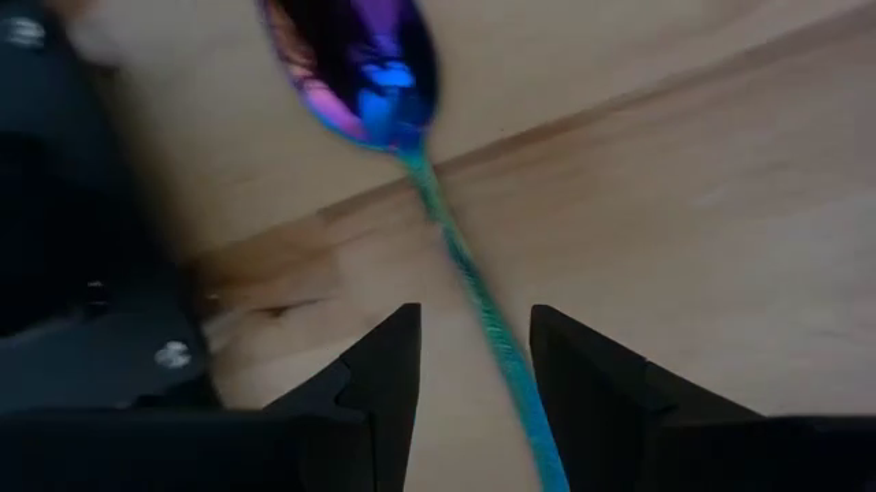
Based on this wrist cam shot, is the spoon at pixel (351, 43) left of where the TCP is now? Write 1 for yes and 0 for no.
1
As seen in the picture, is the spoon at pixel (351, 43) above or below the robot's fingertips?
above
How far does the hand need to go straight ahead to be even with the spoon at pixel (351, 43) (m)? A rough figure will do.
0.04 metres
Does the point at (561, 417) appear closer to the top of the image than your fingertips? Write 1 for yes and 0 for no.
0
